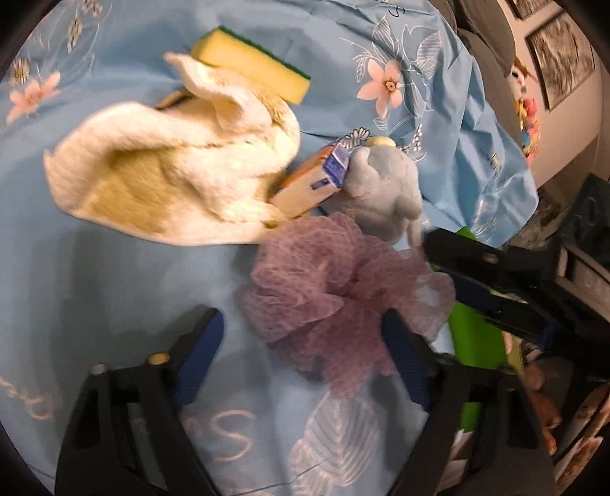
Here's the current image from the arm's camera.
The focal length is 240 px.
Locate the cream towel and estimate the distance from the camera (millimeters). Return JSON. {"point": [172, 183], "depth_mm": 115}
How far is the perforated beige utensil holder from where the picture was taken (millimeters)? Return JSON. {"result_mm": null}
Find a pale grey plush toy and give the pixel. Return JSON. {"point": [385, 195]}
